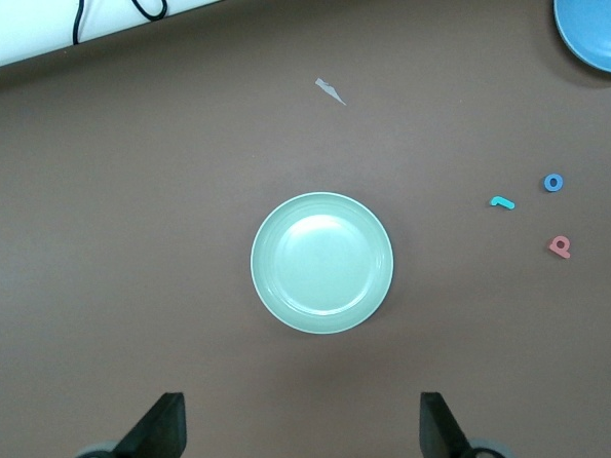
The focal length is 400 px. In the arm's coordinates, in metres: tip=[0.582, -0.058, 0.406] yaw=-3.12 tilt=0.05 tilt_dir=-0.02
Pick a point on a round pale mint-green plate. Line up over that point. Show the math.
Round pale mint-green plate: at (321, 261)
Where the gripper would land: (337, 270)
Gap right in the image ≈ -0.022 m
Gap up in the image ≈ 0.013 m
Image right, in the arm's axes = (cos(yaw), sin(yaw)) = (cos(-3.12), sin(-3.12)) = (-1.000, -0.022)
Image up, in the arm's axes = (-sin(yaw), cos(yaw)) = (0.022, -1.000)
Move = gap right × image right + gap up × image up = -0.022 × (-1.000, -0.022) + 0.013 × (0.022, -1.000) = (0.022, -0.013) m
New position = tip + move = (0.582, -0.058) + (0.022, -0.013) = (0.604, -0.071) m
Length of the move = √(0.022² + (-0.013)²) = 0.026 m
Already lined up (within 0.02 m)? 0.026 ≥ 0.02, so no
